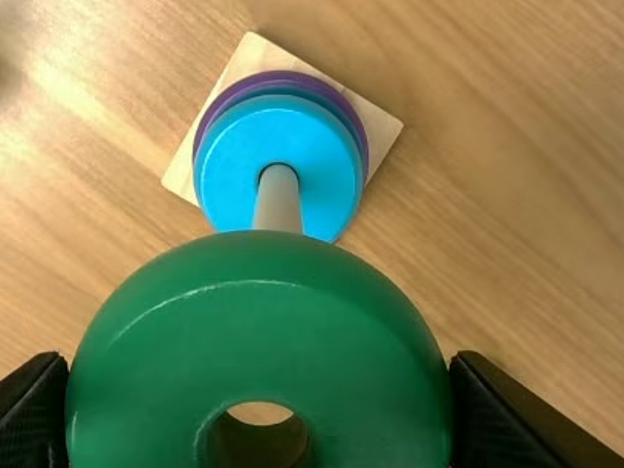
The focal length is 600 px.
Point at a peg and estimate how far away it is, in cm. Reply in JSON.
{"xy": [277, 201], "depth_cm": 17.9}
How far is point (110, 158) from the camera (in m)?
0.300
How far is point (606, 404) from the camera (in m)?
0.319
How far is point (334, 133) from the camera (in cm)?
21.3
